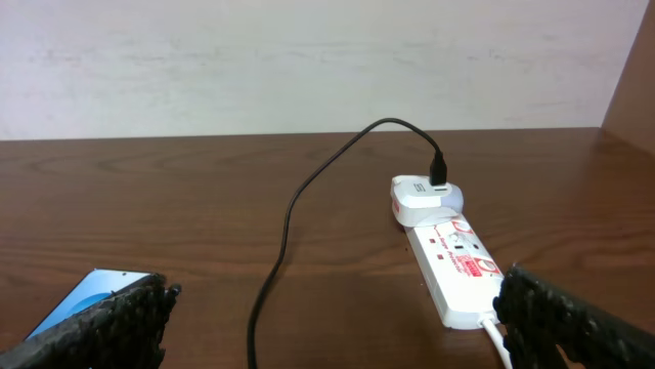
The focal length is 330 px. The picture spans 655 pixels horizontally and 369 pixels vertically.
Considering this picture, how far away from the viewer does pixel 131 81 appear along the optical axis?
56.1cm

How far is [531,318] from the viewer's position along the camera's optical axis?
0.258 feet

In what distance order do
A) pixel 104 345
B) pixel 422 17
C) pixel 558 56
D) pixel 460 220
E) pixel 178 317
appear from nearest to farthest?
pixel 104 345
pixel 178 317
pixel 460 220
pixel 422 17
pixel 558 56

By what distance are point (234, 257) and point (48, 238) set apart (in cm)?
22.4

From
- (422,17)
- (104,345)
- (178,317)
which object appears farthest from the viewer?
(422,17)

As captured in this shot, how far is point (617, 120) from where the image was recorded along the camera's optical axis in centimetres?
59.5

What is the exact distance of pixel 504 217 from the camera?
1.305 ft

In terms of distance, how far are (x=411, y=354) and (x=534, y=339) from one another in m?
0.20

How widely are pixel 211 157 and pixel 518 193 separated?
460mm

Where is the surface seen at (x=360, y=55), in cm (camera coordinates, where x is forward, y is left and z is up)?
(55.7, -6.1, 21.3)

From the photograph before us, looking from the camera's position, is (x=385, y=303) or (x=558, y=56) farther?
(x=558, y=56)

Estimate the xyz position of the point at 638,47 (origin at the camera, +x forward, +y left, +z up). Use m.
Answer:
(0.554, -0.527, 0.226)

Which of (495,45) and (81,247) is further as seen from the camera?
(495,45)

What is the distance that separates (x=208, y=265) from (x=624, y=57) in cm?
74.8

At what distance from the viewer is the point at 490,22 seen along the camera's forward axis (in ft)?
1.76

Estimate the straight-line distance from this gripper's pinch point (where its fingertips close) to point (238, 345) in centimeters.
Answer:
20.4

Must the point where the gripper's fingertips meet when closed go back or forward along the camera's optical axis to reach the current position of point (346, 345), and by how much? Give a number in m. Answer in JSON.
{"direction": "forward", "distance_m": 0.166}

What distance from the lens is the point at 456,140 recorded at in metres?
0.59

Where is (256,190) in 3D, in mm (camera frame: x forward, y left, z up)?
(457, 93, -10)

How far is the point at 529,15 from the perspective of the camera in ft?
1.75

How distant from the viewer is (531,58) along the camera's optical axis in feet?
1.87

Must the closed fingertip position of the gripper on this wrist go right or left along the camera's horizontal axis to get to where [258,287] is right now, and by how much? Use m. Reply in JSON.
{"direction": "left", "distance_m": 0.062}

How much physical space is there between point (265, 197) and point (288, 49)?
10.28 inches

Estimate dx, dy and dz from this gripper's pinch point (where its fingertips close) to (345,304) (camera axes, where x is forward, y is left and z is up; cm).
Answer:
(20.0, -1.9, -7.3)

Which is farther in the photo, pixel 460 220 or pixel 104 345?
pixel 460 220

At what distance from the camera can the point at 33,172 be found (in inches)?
19.96

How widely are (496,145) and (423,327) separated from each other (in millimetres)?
410
